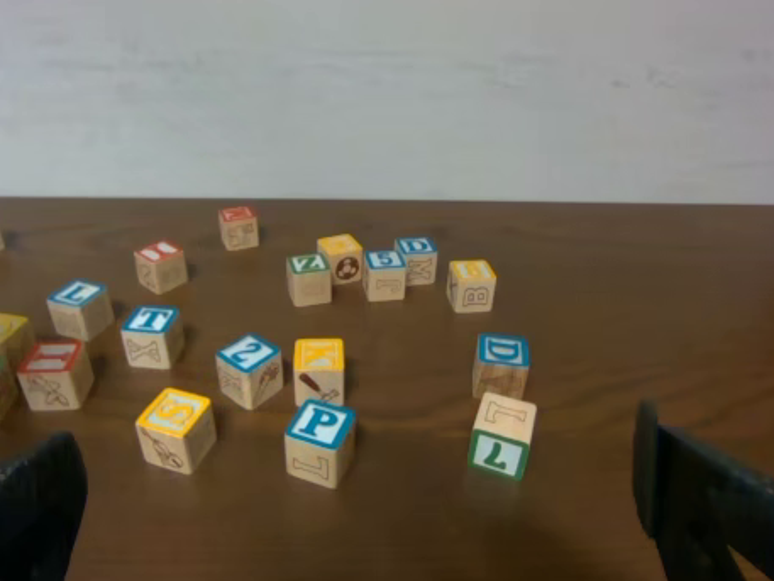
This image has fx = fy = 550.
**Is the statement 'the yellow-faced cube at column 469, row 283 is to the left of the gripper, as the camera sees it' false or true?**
False.

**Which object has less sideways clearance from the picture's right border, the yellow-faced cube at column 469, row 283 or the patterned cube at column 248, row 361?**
The yellow-faced cube.

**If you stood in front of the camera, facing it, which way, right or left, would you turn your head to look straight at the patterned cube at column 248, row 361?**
Right.

